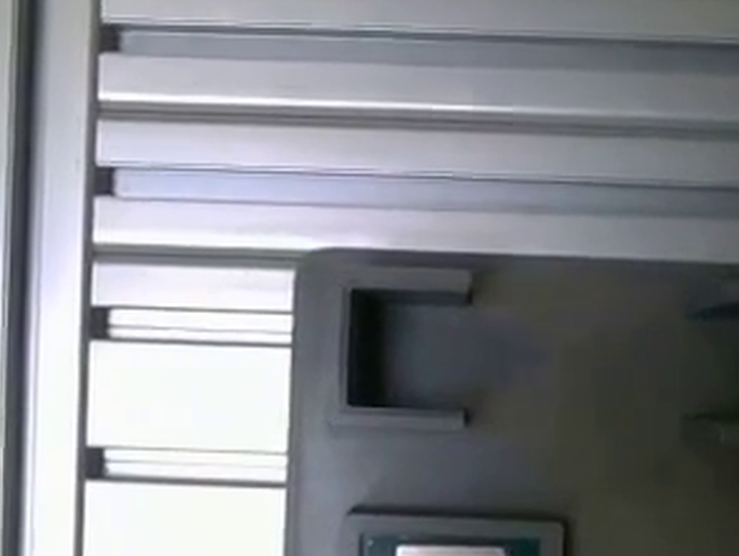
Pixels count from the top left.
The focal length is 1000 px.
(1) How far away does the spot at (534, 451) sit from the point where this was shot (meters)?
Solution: 0.264 metres
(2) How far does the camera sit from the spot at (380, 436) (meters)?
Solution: 0.268 metres
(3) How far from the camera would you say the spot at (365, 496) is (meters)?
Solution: 0.266 metres
